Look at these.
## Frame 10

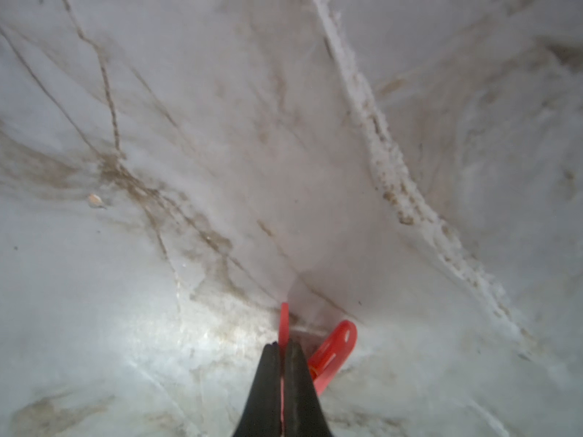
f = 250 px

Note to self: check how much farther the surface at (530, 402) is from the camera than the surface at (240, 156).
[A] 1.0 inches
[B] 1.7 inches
A
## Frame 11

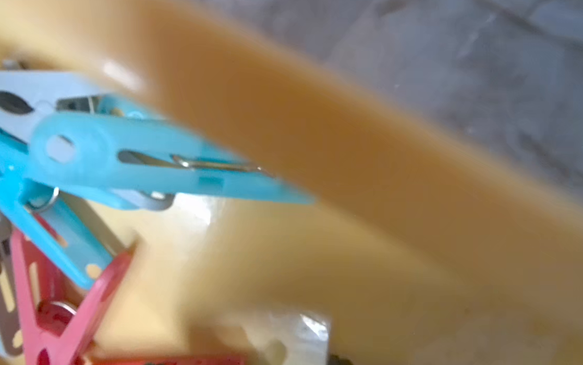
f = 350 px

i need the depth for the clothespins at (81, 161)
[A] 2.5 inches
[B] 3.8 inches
A
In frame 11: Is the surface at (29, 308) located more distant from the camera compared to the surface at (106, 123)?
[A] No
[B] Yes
B
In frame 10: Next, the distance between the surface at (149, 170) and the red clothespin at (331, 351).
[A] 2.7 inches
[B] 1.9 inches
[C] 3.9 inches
C
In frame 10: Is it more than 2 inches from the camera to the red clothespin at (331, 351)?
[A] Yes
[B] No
A
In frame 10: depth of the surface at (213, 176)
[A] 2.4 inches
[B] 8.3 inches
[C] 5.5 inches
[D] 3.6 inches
D
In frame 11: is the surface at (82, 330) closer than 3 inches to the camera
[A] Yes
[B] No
B
